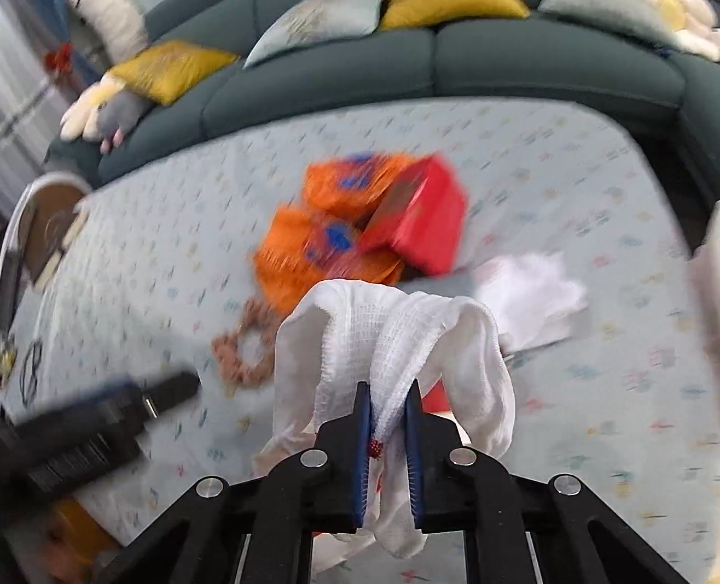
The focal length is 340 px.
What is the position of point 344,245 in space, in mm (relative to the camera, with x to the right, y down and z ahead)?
(-12, -38, 274)

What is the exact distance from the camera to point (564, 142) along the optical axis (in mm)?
303

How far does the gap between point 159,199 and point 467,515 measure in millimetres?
585

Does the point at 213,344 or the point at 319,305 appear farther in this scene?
the point at 213,344

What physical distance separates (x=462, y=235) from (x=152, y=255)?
1.260 feet

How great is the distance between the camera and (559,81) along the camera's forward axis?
589mm

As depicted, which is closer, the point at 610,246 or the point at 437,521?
the point at 437,521

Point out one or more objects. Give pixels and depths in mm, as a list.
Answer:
- white tissue (529, 298): 223 mm
- white knit glove (387, 336): 107 mm

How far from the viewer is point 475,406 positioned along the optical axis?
121 millimetres

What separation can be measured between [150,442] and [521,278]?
13.76 inches

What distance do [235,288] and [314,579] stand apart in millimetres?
257

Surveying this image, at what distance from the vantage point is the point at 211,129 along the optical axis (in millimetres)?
903

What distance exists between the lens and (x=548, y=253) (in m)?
0.239

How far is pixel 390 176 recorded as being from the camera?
292 mm

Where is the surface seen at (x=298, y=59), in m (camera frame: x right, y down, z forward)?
(-0.189, -0.662, 0.792)

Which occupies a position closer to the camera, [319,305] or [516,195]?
[319,305]

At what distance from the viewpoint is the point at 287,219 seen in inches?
12.07

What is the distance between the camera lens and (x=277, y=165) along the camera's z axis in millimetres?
410
